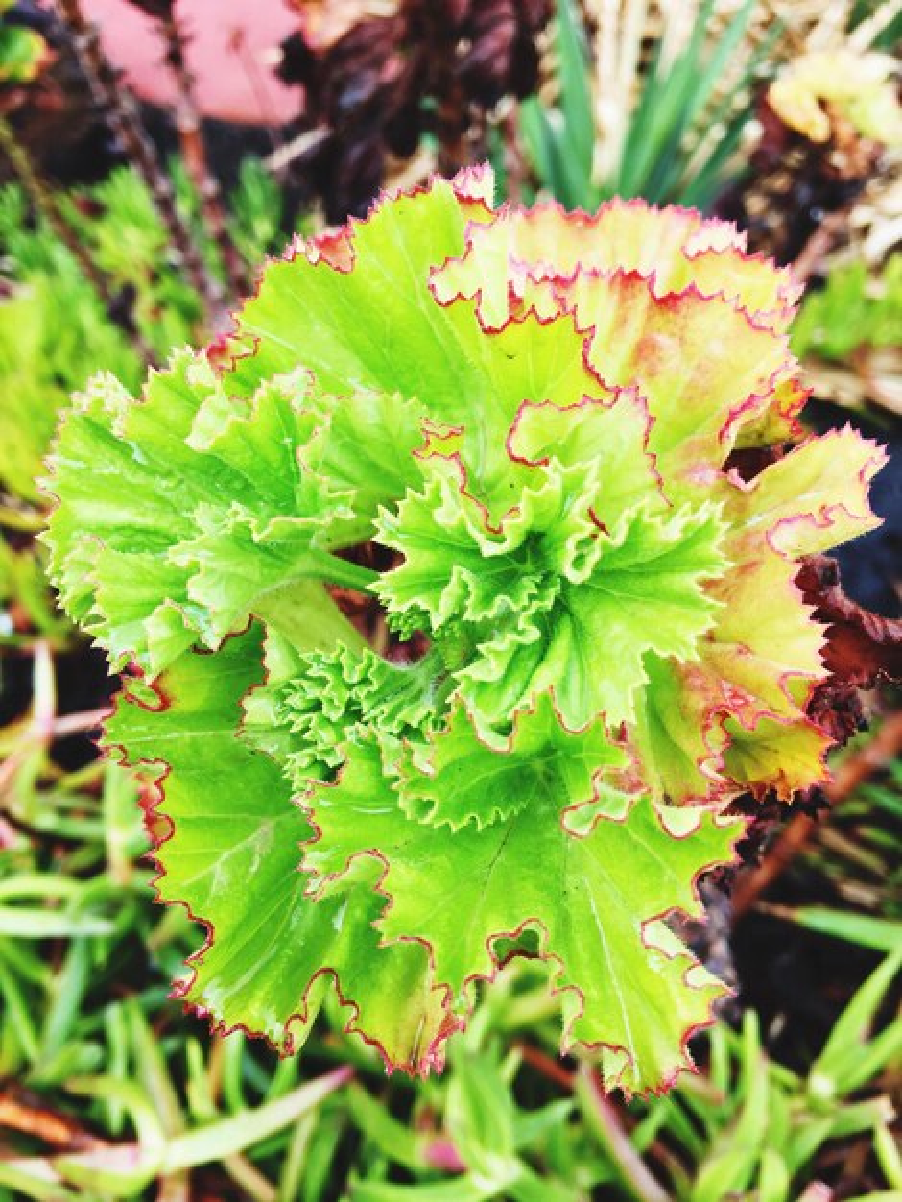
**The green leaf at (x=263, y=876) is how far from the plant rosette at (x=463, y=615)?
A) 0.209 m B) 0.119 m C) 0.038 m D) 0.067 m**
D

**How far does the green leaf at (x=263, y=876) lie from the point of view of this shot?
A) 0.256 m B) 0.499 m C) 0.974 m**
A

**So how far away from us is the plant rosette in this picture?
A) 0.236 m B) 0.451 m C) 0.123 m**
A

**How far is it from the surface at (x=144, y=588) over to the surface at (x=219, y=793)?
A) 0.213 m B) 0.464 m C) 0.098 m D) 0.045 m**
D

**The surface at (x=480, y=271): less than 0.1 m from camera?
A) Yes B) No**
B

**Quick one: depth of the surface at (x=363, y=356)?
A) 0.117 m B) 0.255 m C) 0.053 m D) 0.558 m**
B

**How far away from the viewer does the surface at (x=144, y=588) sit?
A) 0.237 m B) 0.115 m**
A

